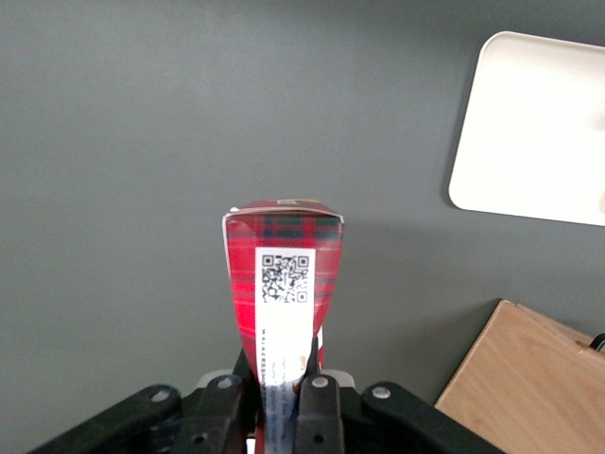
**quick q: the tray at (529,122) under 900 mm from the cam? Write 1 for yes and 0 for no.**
1

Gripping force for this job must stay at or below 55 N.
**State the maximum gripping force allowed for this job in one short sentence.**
The maximum gripping force allowed is 55 N.

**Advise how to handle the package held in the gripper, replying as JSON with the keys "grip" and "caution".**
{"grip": "gentle but secure, on opposite sides", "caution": "avoid squeezing hard, as the packaging could crumple"}

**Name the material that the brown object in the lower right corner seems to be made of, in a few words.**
Light brown wood

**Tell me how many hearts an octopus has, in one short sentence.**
An octopus has three hearts.

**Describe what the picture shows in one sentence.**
A black gripper holds a red plaid package with a QR code label above a grey surface, with a pale tray and a wooden object partly visible on the right.

